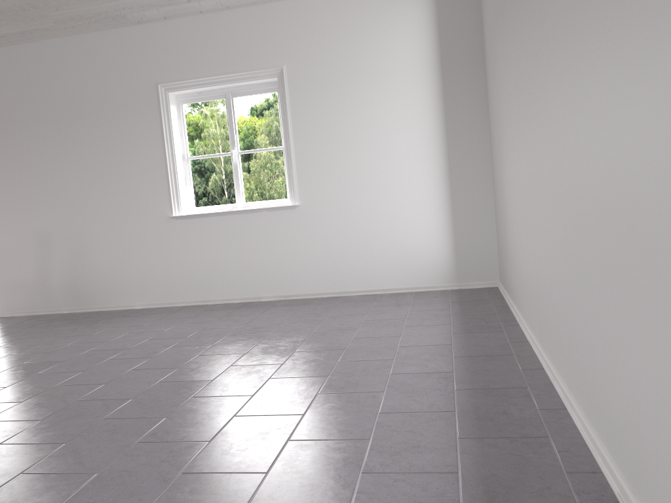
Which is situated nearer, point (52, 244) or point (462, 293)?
point (462, 293)

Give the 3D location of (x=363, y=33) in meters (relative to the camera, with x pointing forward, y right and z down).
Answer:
(4.99, 0.24, -1.87)

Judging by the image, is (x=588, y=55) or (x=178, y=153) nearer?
(x=588, y=55)

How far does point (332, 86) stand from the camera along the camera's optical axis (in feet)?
16.7

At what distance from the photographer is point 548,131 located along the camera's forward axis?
222 centimetres

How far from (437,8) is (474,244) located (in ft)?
6.57

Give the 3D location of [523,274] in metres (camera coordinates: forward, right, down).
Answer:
(3.31, 1.07, 0.13)

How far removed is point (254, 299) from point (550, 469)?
12.9 feet

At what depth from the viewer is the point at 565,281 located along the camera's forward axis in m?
2.12

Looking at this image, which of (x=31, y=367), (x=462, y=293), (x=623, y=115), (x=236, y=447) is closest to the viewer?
(x=623, y=115)

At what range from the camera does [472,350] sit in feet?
10.1

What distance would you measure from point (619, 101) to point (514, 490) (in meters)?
1.07

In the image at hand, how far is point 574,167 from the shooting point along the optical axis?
1841 millimetres

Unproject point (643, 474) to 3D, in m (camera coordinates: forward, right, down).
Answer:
(1.37, 0.72, 0.53)

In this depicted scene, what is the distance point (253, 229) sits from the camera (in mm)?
5341

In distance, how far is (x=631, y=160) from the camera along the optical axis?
4.20 ft

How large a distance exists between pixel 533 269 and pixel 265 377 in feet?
4.78

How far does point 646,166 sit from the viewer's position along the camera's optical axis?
46.8 inches

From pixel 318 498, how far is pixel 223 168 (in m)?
4.28

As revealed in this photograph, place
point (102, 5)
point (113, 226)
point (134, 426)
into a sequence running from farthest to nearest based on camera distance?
point (113, 226) → point (102, 5) → point (134, 426)

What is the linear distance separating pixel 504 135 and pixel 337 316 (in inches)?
68.8

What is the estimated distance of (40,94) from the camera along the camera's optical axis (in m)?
5.60

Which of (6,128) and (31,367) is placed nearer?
(31,367)
